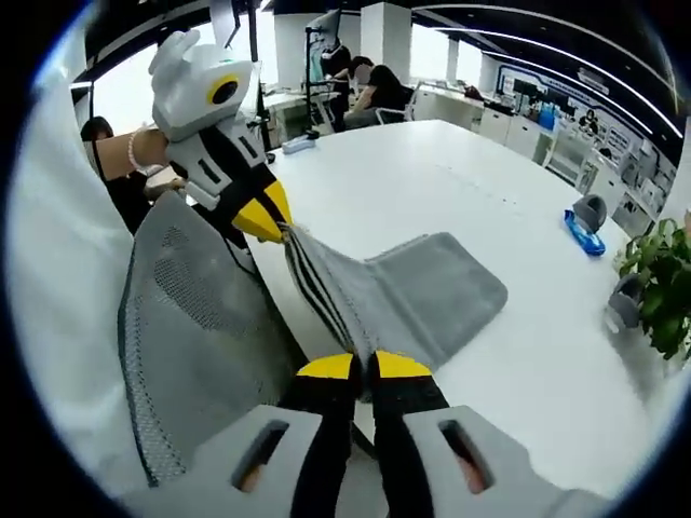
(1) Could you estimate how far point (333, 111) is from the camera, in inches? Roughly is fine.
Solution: 91 inches
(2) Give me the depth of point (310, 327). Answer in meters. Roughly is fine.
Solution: 0.29 meters
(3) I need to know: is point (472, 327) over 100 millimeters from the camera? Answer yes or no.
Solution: yes
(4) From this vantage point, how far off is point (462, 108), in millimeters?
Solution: 2641 millimeters
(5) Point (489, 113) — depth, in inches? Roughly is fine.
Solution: 82 inches
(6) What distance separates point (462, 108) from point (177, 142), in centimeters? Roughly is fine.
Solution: 368 centimeters
